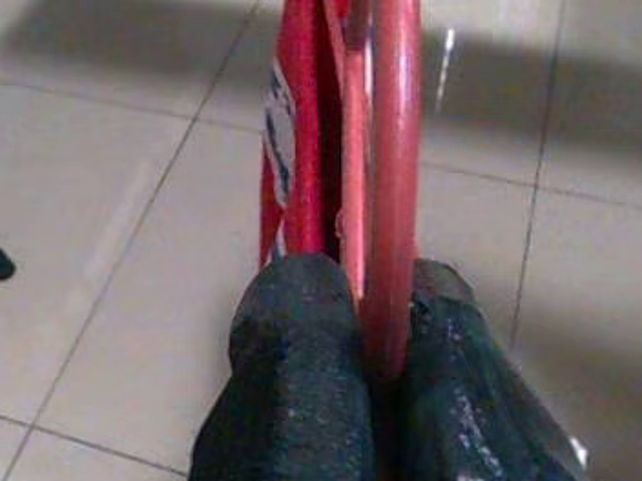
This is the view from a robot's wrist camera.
Q: In terms of distance from the camera, by what margin does the surface at 197,122 exceed the surface at 462,396?
A: 109.5 centimeters
Q: what depth is the surface at 168,153 at
A: 112.5 centimeters
Q: How far back from the lens is the surface at 389,119?
A: 6.6 centimeters
Q: Please tell me the depth of the surface at 146,268 as seen from the camera.
A: 101.8 centimeters
Q: Does the surface at 358,410 lie farther from the camera than the surface at 154,427? Answer yes or no.
A: No
Q: Distance, the surface at 462,396 to the surface at 168,153?
A: 109.9 centimeters
Q: Please determine how far apart the surface at 154,427 and the surface at 146,268 are.
A: 22.7 centimeters
Q: How distant is the surface at 358,410 from the surface at 389,119?
A: 2.6 centimeters
